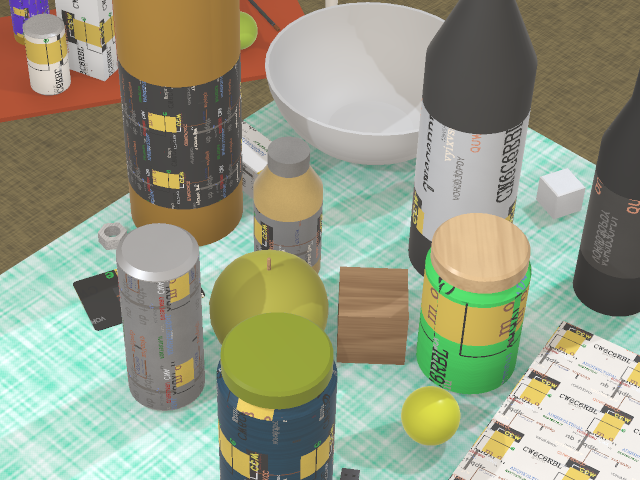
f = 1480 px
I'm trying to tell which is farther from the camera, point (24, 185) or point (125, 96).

point (24, 185)

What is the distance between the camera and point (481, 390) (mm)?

1022 millimeters

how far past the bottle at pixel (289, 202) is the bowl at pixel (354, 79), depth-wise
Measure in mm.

221 millimeters

